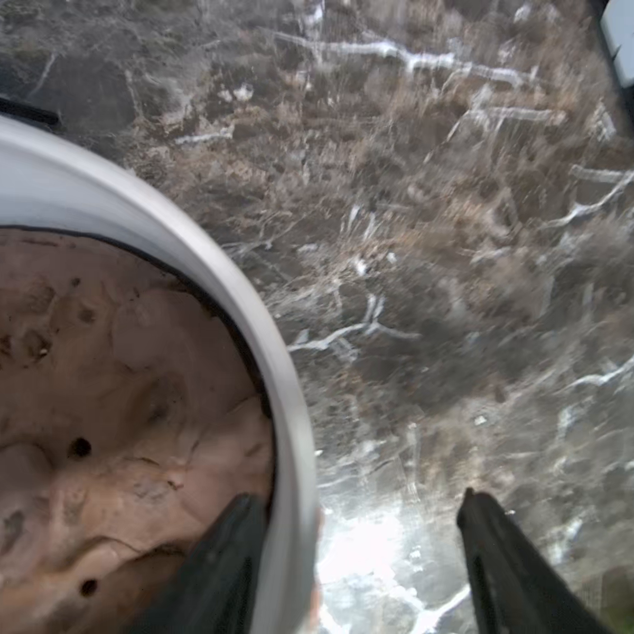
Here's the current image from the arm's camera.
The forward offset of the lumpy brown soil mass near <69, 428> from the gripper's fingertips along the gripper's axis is 38 millimetres.
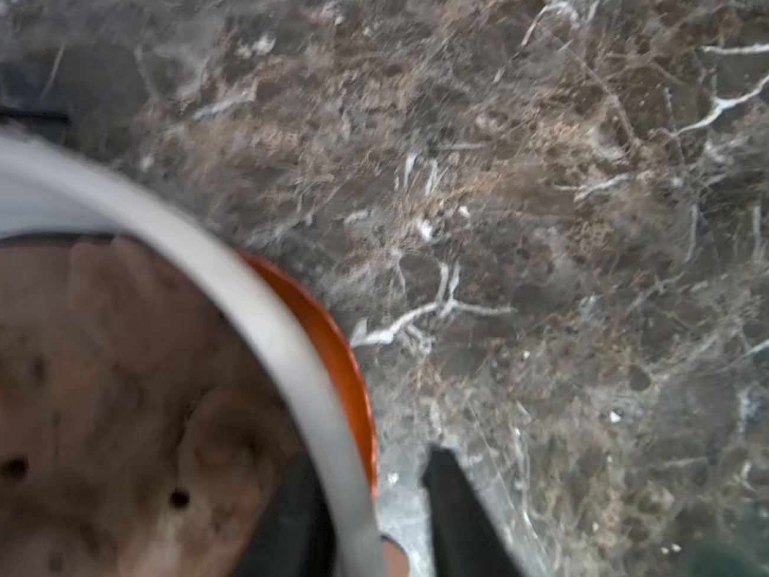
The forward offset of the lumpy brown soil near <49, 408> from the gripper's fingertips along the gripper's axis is 26 millimetres.
